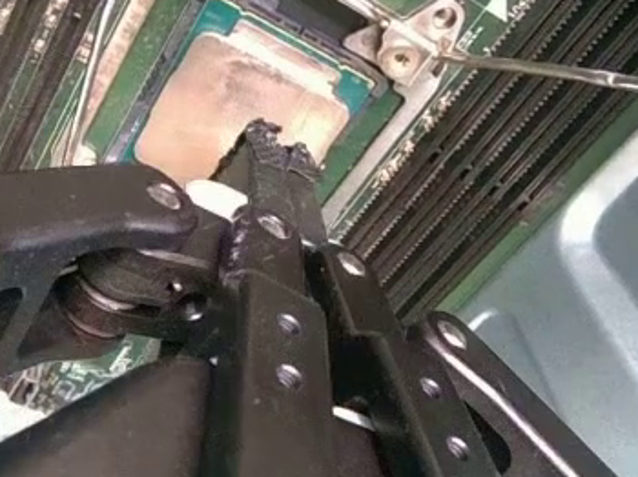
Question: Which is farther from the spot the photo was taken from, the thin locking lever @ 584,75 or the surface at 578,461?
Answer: the thin locking lever @ 584,75

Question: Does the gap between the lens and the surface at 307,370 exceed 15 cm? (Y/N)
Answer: N

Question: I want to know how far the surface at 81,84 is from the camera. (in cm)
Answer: 17.0 cm

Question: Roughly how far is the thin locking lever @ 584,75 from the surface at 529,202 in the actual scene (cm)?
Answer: 7.5 cm

